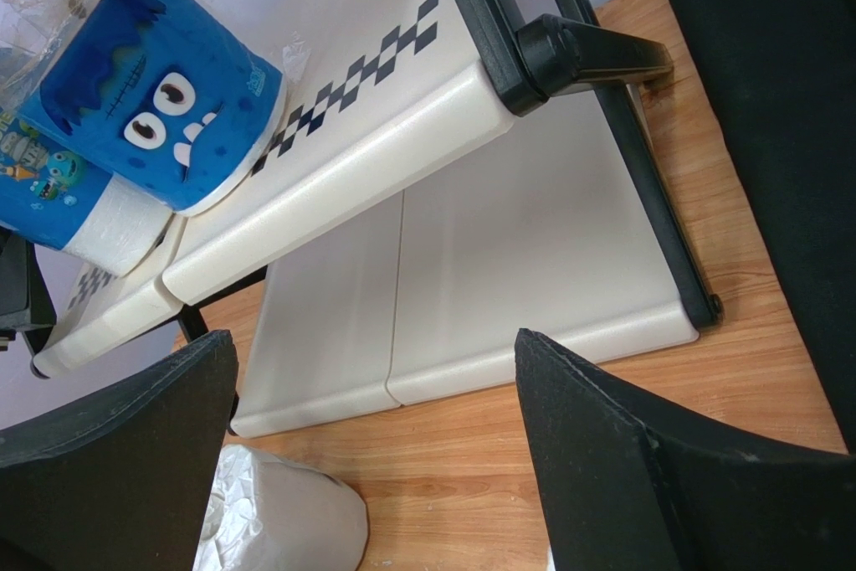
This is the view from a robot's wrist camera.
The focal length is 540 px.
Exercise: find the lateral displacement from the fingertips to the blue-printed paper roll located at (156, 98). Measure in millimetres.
106 millimetres left
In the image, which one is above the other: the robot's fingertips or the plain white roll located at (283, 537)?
the robot's fingertips
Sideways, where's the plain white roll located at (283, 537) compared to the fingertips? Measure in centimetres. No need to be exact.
6 centimetres left
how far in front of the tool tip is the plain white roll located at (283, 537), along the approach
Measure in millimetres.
16 millimetres
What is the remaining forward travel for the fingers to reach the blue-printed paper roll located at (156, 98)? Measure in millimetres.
154 millimetres
